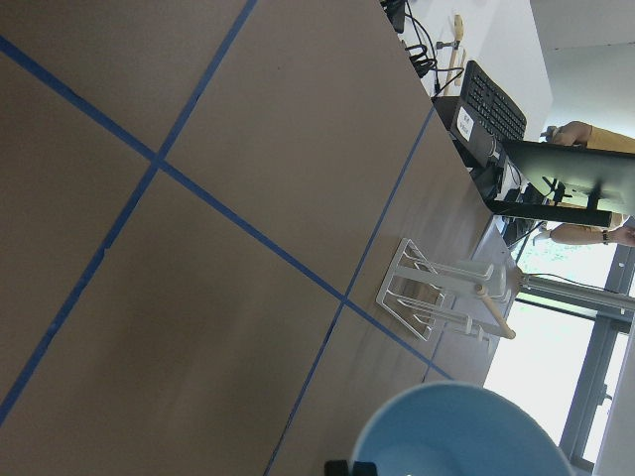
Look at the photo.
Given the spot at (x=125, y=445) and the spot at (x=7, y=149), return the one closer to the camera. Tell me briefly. The spot at (x=7, y=149).
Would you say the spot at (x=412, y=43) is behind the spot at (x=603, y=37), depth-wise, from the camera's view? No.
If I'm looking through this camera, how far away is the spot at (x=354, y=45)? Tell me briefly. Maybe 66.3 cm.
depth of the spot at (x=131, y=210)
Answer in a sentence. The depth is 46.1 cm.
